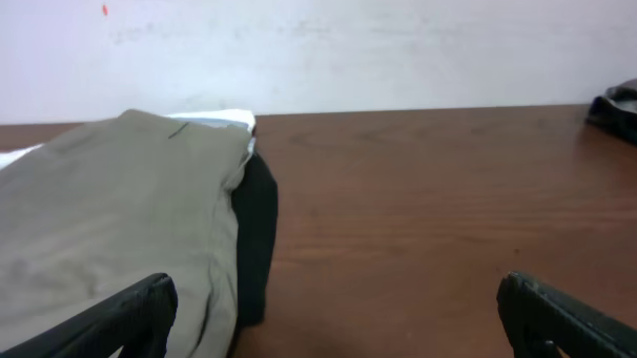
The forward distance from the fingertips along the gripper's axis to the grey cloth at column 118, row 215 is 198 mm.
The grey cloth at column 118, row 215 lies to the gripper's left.
